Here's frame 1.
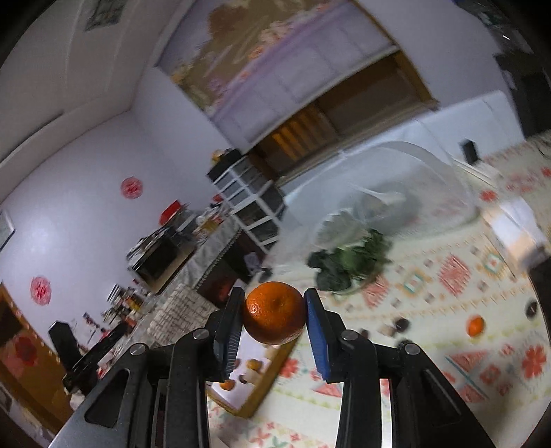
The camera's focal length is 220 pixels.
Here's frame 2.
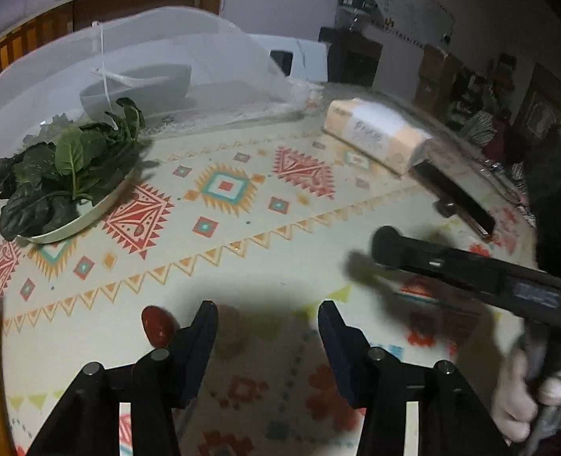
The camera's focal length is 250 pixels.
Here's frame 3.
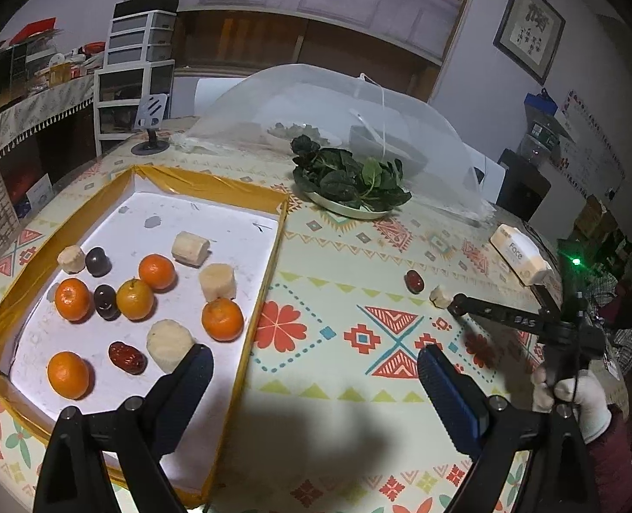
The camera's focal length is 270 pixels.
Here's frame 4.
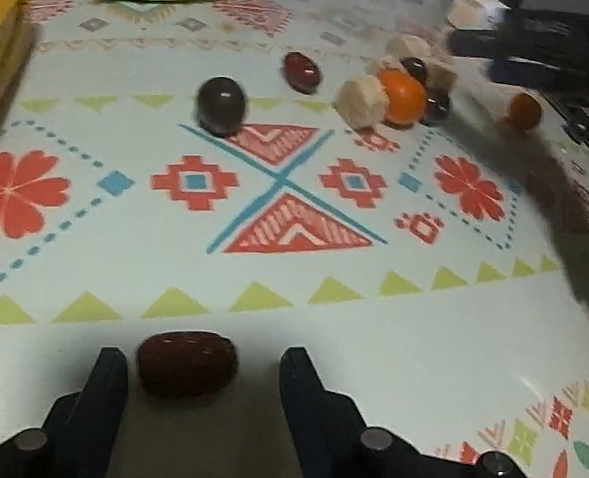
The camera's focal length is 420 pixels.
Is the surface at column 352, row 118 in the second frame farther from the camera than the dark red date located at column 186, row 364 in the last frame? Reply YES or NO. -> YES
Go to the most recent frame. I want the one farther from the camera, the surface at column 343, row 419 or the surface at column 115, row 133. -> surface at column 115, row 133
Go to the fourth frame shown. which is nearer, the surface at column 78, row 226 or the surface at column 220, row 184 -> surface at column 78, row 226
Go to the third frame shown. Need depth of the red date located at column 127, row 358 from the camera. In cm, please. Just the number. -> 14.3
